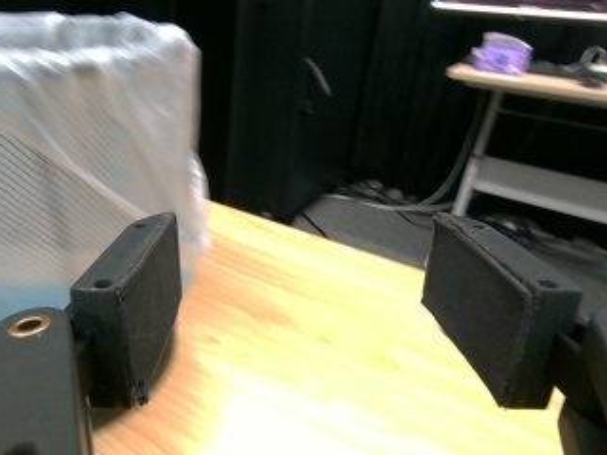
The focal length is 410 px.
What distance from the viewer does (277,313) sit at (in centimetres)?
43.6

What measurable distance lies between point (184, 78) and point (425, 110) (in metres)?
1.89

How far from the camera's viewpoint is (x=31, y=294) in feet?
0.68

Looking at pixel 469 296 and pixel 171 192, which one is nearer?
pixel 469 296

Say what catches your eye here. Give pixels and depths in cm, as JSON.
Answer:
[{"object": "bin", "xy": [12, 143], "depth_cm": 17.0}]

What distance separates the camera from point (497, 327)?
0.255 ft

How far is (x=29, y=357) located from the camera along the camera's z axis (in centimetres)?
5.5

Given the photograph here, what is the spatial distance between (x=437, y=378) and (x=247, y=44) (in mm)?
1285

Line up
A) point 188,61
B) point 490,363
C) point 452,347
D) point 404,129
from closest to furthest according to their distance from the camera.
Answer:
point 490,363 → point 188,61 → point 452,347 → point 404,129

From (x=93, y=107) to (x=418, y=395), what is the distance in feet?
1.10

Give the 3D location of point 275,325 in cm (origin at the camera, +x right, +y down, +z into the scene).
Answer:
(-2.9, 10.0, 42.1)

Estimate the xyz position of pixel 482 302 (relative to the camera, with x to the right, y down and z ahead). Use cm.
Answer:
(3.4, 1.4, 8.2)

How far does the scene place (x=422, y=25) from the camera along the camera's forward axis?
182.0 cm

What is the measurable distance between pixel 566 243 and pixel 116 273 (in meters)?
2.14

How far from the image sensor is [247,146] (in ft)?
5.09

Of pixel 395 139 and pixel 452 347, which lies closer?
pixel 452 347

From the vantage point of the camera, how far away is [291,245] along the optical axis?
552 millimetres

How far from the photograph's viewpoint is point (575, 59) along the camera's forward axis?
1.55 meters
